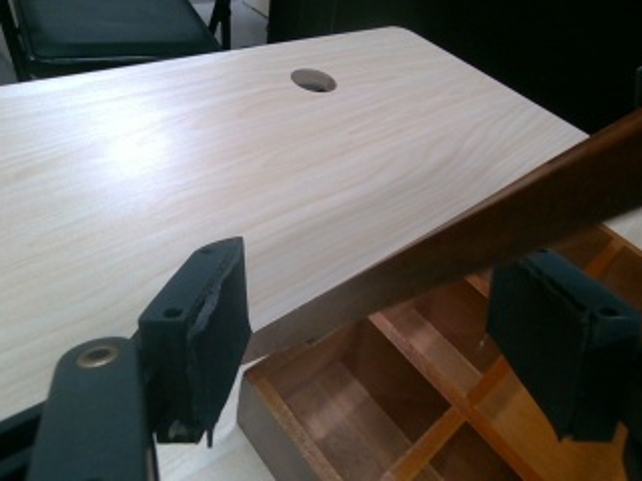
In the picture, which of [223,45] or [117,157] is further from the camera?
[223,45]

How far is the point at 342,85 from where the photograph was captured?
18.42 inches

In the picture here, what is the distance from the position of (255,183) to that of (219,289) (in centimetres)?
25.9

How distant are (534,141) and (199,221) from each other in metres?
0.38

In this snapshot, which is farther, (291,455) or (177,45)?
(177,45)

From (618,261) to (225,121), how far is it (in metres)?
0.32

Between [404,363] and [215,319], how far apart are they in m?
0.14

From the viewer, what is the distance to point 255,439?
197 millimetres

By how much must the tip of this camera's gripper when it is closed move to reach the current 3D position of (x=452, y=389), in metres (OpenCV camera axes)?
(0.045, 0.056, 0.071)

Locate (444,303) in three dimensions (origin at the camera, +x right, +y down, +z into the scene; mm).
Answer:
(74, 38, 261)

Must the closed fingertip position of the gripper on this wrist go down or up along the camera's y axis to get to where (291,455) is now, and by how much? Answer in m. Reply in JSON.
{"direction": "down", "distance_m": 0.075}

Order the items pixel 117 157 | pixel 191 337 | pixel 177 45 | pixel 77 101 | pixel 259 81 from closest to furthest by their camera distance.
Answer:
1. pixel 191 337
2. pixel 117 157
3. pixel 77 101
4. pixel 259 81
5. pixel 177 45

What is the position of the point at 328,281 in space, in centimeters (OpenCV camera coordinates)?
(0.5, 2.6, 28.0)

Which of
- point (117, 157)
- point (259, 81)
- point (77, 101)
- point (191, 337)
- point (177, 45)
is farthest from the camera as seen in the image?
point (177, 45)

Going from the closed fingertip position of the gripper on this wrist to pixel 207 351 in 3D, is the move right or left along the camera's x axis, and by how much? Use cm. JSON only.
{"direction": "left", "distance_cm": 3.0}

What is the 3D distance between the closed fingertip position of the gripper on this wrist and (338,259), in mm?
180

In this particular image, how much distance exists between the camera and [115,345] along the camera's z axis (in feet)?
0.21

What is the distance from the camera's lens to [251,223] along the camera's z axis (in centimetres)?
30.1

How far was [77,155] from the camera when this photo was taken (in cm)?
31.2

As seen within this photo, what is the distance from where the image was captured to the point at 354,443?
21.0 centimetres

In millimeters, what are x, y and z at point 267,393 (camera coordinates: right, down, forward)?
(-21, 60, 169)

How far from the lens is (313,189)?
0.34 m

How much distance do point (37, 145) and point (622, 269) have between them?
413mm

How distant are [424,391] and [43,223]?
240mm

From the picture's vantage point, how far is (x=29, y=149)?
306 mm

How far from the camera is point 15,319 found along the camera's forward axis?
222mm

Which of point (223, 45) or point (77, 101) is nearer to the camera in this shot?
point (77, 101)
